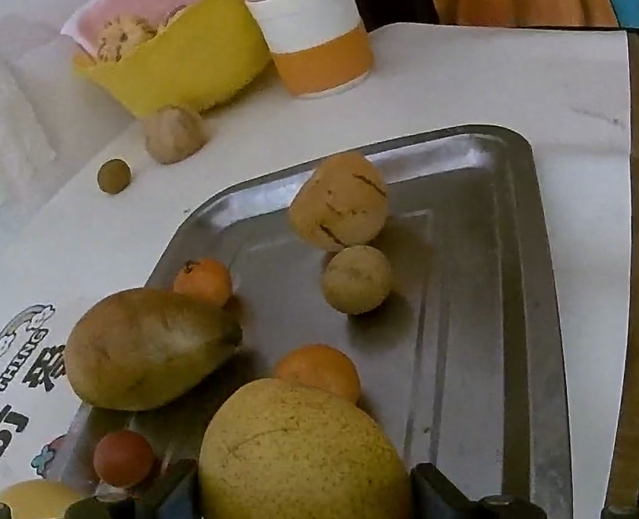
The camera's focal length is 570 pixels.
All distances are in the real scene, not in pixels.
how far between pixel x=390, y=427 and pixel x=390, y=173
15.7 cm
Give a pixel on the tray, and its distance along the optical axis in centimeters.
x=484, y=307, 21.2 cm
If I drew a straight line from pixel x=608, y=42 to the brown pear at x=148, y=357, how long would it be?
39.9 cm
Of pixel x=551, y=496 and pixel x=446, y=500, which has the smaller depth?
pixel x=446, y=500
